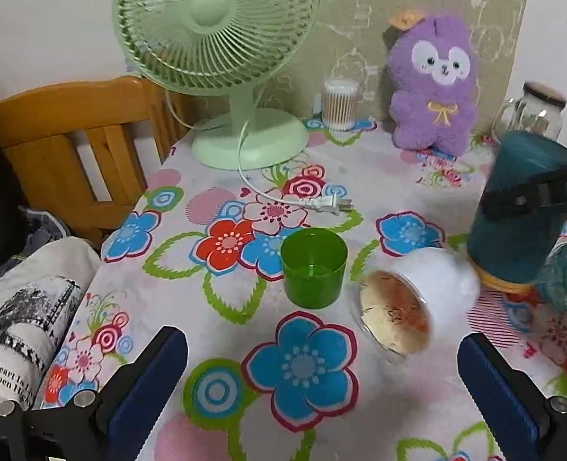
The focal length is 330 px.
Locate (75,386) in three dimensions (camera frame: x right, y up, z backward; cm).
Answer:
(-17.6, -12.4, -20.6)

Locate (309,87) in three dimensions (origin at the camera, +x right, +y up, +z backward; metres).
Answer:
(0.039, 0.235, -0.498)

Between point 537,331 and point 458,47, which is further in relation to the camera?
point 458,47

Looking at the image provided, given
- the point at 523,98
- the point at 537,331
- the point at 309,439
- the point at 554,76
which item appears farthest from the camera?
the point at 554,76

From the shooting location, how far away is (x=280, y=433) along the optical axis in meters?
0.19

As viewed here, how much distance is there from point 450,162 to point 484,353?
39.8 cm

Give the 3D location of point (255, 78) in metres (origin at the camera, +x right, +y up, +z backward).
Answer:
(-0.034, 0.166, -0.328)

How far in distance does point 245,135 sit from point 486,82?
413 mm

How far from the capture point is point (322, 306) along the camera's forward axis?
0.843 ft

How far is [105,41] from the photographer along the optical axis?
0.44 metres

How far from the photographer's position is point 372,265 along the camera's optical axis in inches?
11.36

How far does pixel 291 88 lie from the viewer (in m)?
0.50

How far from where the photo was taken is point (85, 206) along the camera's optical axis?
68.2cm

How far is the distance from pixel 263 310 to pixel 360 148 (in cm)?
29.2

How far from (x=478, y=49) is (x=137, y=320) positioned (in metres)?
0.59

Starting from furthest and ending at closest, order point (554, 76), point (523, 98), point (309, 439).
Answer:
1. point (554, 76)
2. point (523, 98)
3. point (309, 439)

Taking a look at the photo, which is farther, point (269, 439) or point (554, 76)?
point (554, 76)

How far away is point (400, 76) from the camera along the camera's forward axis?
0.40 meters

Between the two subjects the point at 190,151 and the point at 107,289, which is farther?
the point at 190,151

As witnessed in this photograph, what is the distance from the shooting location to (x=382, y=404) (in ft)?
0.64

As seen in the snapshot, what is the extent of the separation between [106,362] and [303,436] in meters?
0.17

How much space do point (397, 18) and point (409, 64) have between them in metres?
0.08

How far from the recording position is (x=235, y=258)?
30.3 cm
